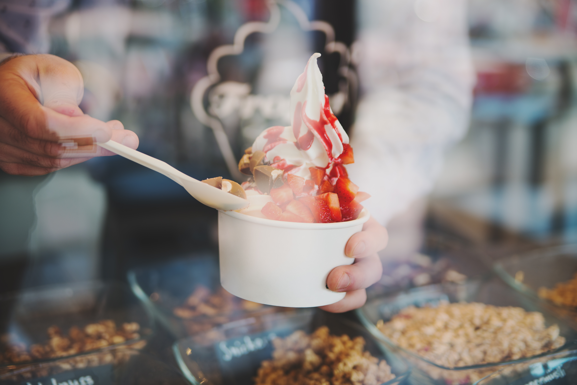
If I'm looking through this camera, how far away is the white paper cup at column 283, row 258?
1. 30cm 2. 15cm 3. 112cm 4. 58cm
1
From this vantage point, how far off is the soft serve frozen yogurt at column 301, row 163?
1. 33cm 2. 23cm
1
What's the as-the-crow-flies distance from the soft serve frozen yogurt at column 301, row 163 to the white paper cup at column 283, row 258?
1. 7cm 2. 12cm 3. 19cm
1
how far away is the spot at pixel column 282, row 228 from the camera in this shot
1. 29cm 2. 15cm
1
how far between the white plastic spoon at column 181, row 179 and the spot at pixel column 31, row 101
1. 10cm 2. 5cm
1
